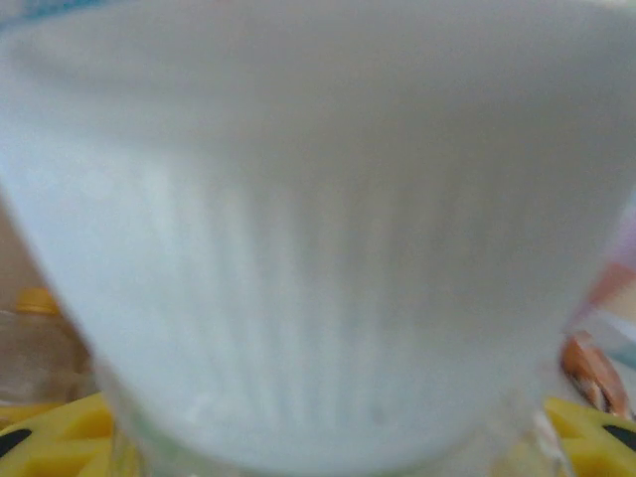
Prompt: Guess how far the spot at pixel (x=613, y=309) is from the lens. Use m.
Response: From where the picture was taken, the spot at pixel (x=613, y=309) is about 0.617 metres away.

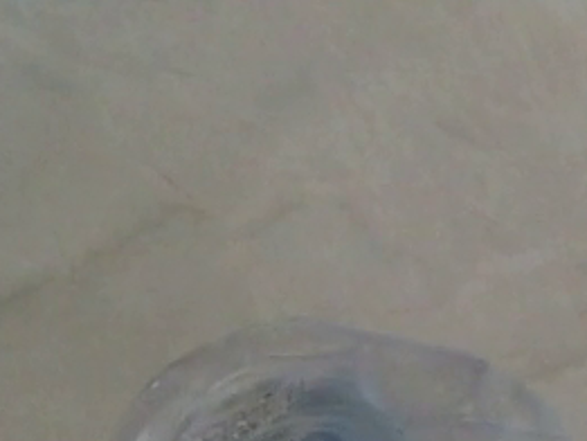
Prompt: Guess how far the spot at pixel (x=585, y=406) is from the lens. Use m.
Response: From where the picture was taken, the spot at pixel (x=585, y=406) is about 0.510 metres away.

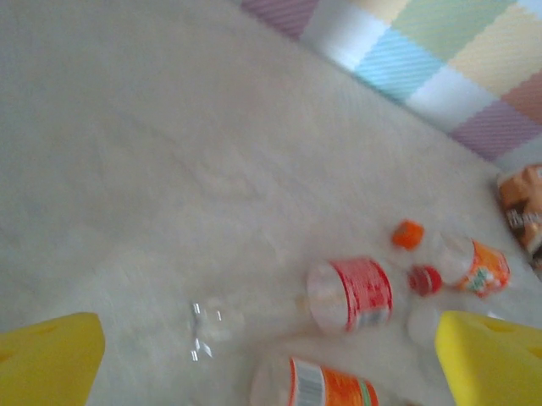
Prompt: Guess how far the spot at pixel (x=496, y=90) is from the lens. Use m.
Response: From where the picture was taken, the spot at pixel (x=496, y=90) is about 0.420 metres away.

